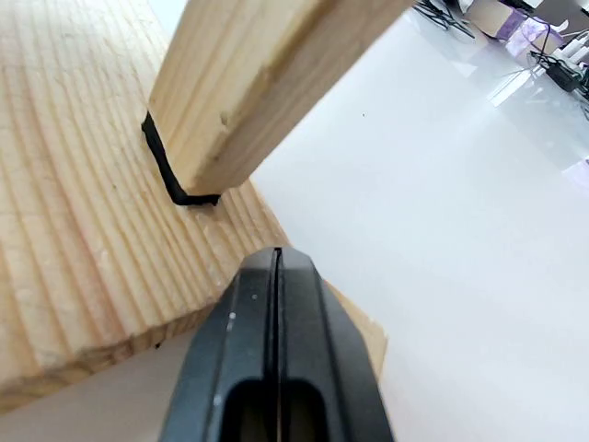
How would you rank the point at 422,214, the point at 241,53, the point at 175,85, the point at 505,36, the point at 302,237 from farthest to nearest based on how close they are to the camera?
the point at 505,36 > the point at 422,214 > the point at 302,237 > the point at 175,85 > the point at 241,53

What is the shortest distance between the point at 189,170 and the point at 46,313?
1.97 inches

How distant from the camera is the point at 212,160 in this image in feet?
0.258

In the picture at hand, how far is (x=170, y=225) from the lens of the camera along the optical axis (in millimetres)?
90

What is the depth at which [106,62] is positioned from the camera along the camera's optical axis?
10.7cm

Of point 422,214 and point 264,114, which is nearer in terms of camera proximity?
point 264,114

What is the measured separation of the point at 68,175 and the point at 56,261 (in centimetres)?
2.8

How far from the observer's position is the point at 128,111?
102 millimetres

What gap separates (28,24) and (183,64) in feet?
0.251

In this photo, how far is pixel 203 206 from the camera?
0.099 meters

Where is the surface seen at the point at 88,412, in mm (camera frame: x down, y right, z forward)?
(45, -51, 72)

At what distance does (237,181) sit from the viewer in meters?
0.094

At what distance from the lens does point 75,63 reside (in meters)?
0.100

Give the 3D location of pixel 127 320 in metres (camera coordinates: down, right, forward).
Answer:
(0.021, -0.040, 0.071)

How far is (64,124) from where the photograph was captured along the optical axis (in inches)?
3.46

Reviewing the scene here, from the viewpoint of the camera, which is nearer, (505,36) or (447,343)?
(447,343)

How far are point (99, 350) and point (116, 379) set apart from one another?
1.8cm

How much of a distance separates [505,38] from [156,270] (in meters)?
0.964

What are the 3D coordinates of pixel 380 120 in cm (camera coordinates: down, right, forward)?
(-8.8, 7.0, 20.9)

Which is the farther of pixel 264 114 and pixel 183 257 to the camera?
pixel 183 257

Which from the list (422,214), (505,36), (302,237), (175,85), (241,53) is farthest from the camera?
(505,36)

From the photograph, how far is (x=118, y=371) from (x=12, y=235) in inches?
1.75

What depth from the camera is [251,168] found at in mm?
90
